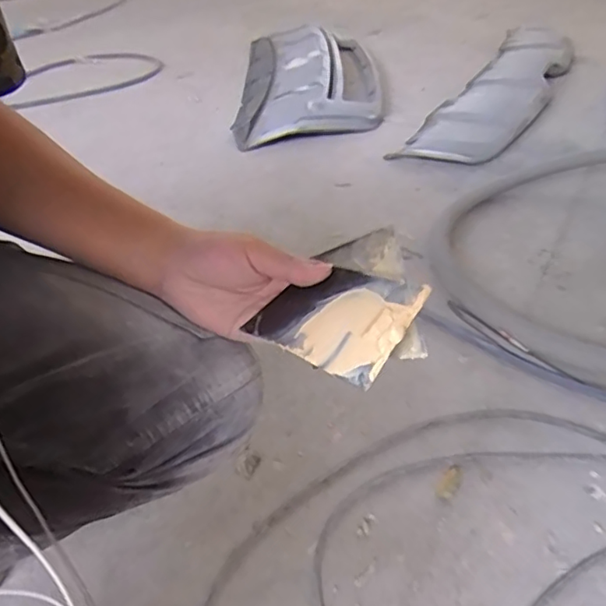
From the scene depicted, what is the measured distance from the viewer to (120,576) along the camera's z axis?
0.57 meters

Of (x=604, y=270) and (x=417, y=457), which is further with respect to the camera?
(x=604, y=270)

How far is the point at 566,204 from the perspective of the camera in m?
1.05

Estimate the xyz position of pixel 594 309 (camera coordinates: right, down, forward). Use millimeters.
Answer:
(420, 9, 847)

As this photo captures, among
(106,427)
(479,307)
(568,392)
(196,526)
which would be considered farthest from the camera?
(479,307)

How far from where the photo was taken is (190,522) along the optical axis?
617 mm

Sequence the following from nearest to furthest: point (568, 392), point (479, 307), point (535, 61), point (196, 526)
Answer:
1. point (196, 526)
2. point (568, 392)
3. point (479, 307)
4. point (535, 61)

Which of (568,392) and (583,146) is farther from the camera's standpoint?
(583,146)

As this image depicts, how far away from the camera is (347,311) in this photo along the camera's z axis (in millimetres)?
376

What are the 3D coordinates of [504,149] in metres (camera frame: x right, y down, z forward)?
(0.425, -0.324, 1.229)

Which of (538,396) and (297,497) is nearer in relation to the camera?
(297,497)

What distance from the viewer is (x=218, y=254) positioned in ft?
1.39

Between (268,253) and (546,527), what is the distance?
412mm

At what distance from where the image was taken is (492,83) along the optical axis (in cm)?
144.7

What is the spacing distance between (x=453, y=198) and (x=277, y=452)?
0.68m

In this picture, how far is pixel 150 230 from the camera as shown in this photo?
43.8 centimetres

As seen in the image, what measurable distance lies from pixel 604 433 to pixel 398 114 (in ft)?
3.23

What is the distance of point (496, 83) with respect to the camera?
1437mm

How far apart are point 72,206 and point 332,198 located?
761 millimetres

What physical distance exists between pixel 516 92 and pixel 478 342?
853mm

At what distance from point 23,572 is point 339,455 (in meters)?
0.34

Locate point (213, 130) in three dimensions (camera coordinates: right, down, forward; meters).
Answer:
(-0.217, -0.419, 1.395)

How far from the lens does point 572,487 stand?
625 mm
